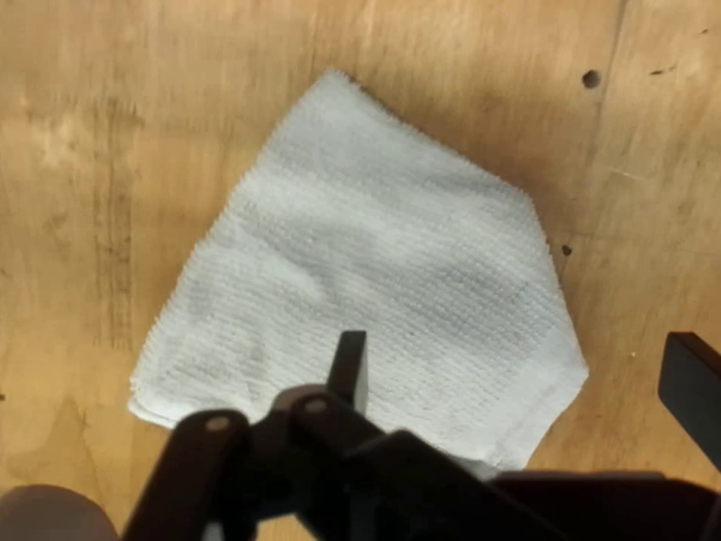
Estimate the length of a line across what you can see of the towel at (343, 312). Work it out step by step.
True size ≈ 21.8 cm
Opposite edges: (212, 226), (539, 442)
Size in the image = √((539 - 212)² + (442 - 226)²) = 392 px
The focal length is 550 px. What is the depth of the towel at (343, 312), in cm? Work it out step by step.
Distance from the camera = focal length · true size / size in the image = 550 · 21.8 / 392 = 30.6 cm
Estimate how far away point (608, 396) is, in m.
0.331
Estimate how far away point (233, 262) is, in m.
0.282
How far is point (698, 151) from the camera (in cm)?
29.6
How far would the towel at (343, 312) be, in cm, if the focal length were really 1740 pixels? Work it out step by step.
Distance from the camera = focal length · true size / size in the image = 1740 · 21.8 / 392 = 96.8 cm
